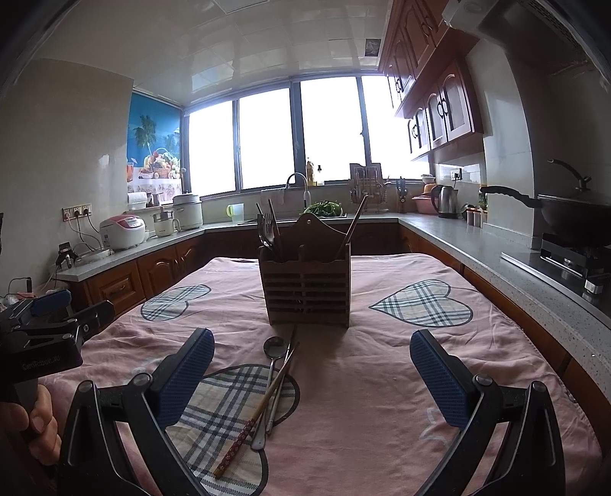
**Question:** How far away from the viewer does the wooden holder at column 308, row 288 sit?
**Answer:** 0.362 meters

**Question:** From where this photo was taken, how far away is the pink cloth at column 381, row 381?
**Answer:** 0.233 meters

**Question:** what depth is the metal spoon at column 273, row 346 at
**Answer:** 0.305 meters

**Question:** Which is nearer in depth, the surface at column 341, row 300 or the long chopstick at column 255, row 415?
**Answer:** the long chopstick at column 255, row 415

